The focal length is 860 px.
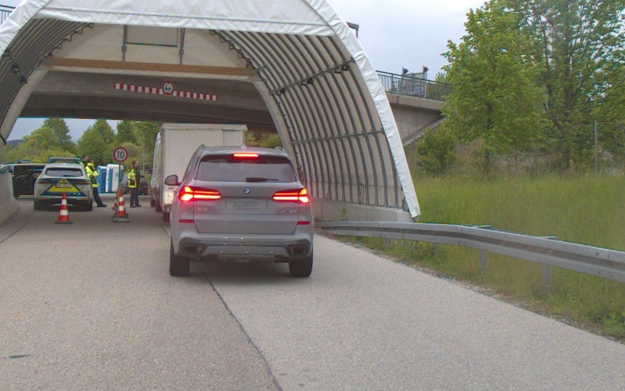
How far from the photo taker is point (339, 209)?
2453 cm

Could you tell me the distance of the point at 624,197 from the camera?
47.9 ft

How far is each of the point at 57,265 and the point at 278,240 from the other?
12.6 ft

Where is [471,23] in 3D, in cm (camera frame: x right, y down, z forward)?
(554, -573, 3007)

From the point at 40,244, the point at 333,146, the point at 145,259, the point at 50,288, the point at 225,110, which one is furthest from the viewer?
the point at 225,110

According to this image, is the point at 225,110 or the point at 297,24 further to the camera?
the point at 225,110

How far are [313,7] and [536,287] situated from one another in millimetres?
10321

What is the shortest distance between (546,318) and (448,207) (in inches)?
451

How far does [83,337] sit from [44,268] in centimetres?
523

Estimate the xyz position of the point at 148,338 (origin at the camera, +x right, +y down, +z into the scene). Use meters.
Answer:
(-1.43, 1.19, 7.49)

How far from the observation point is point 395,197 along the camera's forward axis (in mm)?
21627

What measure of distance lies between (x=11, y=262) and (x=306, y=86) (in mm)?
13911

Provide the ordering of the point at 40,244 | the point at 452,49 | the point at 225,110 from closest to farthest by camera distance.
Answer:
the point at 40,244, the point at 452,49, the point at 225,110

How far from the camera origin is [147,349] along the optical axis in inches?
274

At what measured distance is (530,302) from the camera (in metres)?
10.3

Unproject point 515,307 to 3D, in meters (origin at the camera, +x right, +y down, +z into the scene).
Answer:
(2.25, 1.19, 9.70)

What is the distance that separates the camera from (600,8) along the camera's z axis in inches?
1378

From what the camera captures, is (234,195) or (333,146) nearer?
(234,195)

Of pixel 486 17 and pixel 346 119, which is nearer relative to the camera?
pixel 346 119

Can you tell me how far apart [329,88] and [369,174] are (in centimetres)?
263

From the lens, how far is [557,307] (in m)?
9.93

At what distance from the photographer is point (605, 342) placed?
25.6 feet

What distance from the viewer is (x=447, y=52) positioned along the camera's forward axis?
31.0 meters
